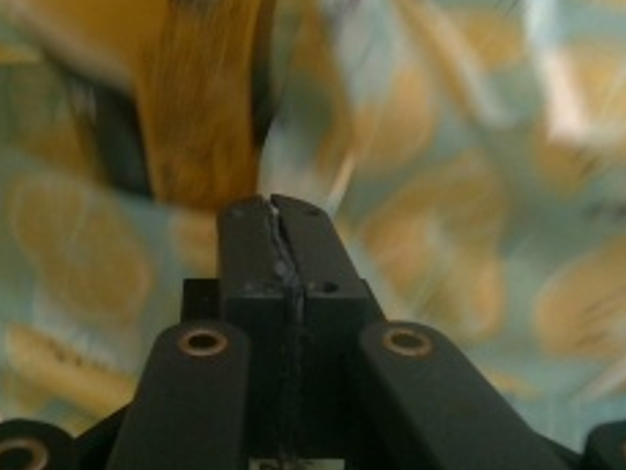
Depth reading at the surface at column 107, row 433? Roughly is fine.
=> 64 mm
Please compare the surface at column 477, row 438 and the surface at column 315, row 416 and say which is nearer to the camera.
=> The surface at column 477, row 438
Could you check which is nearer to the camera, the surface at column 367, row 334 or the surface at column 12, row 446?
=> The surface at column 12, row 446
What's the depth to the surface at column 230, row 274? Roughly is fine.
=> 85 mm
